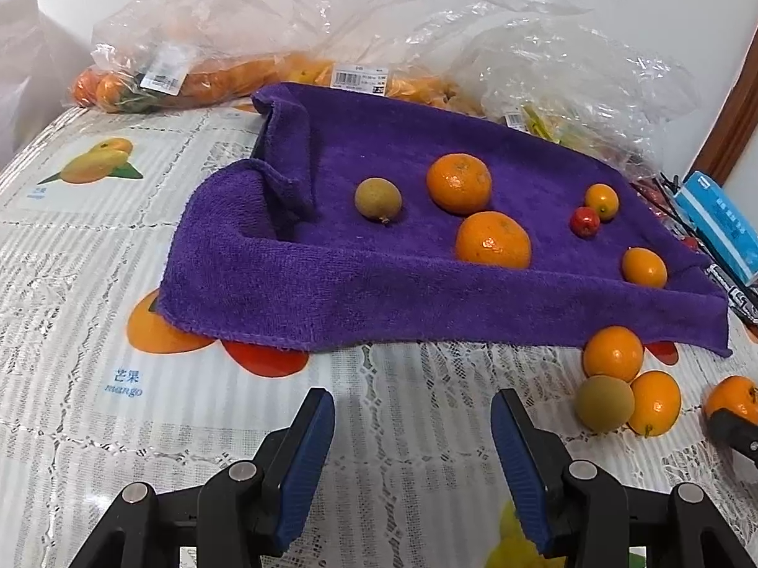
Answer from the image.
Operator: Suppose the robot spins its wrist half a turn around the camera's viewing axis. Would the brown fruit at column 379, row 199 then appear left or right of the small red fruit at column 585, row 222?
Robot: right
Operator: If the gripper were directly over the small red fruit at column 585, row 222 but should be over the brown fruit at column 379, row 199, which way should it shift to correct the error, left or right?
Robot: left
